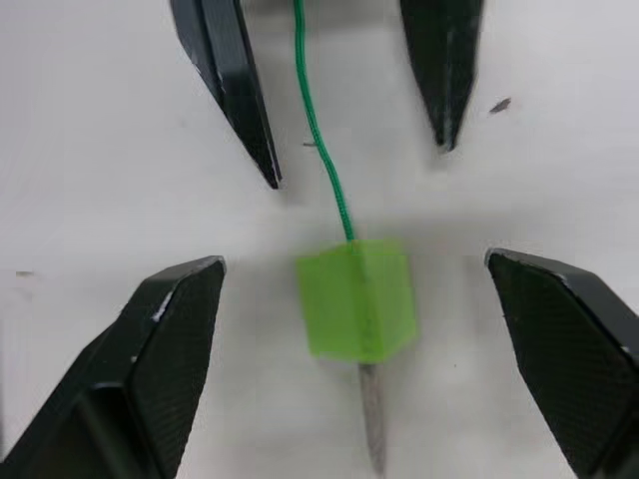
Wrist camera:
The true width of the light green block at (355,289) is 3.1 cm.
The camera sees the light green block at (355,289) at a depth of 9.4 cm.
